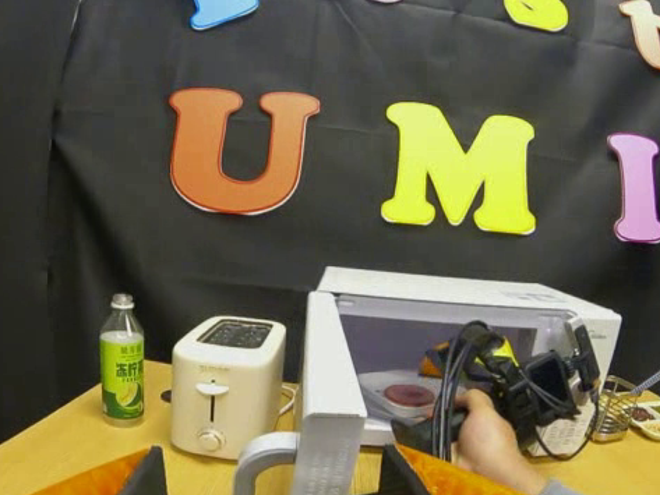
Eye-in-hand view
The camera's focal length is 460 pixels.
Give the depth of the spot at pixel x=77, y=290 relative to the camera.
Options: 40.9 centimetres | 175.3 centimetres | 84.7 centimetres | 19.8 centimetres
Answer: 84.7 centimetres
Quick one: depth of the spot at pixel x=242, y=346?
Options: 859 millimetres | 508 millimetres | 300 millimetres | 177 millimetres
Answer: 508 millimetres
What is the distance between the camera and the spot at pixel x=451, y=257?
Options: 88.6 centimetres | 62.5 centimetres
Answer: 88.6 centimetres
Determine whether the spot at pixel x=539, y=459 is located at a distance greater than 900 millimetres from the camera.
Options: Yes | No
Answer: No
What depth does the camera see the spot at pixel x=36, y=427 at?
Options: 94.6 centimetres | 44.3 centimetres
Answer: 44.3 centimetres
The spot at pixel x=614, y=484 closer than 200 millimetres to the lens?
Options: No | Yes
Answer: No
